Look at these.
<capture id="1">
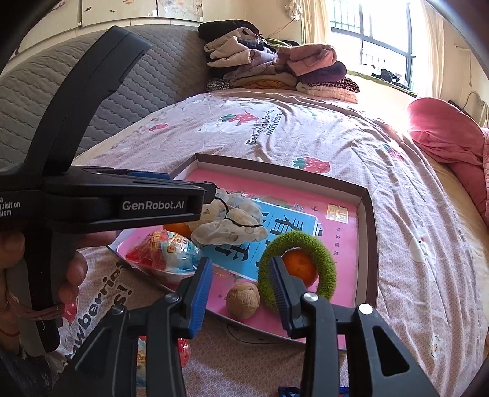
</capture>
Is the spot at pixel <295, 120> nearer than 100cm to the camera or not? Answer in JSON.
{"value": true}
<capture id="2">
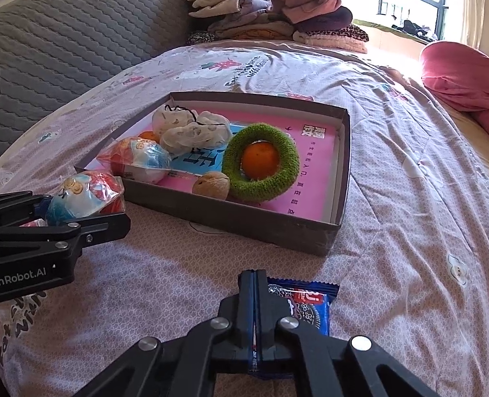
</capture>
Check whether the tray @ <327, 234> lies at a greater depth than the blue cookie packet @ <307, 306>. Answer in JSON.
{"value": true}
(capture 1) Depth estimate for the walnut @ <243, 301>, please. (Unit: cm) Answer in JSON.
{"value_cm": 14.3}
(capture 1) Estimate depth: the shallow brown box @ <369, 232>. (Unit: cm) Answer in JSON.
{"value_cm": 19.7}
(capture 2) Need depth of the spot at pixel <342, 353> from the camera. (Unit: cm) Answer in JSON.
{"value_cm": 6.0}
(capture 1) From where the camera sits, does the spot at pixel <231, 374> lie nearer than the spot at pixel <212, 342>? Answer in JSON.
{"value": true}
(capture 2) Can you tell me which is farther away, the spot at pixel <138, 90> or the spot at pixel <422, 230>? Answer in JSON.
{"value": "spot at pixel <138, 90>"}
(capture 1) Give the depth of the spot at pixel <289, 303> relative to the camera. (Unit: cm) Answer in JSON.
{"value_cm": 7.0}
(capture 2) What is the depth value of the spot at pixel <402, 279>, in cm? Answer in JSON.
{"value_cm": 14.0}
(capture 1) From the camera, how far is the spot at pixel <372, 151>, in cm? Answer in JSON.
{"value_cm": 37.0}
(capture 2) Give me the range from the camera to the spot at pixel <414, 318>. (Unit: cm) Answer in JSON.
{"value_cm": 11.8}
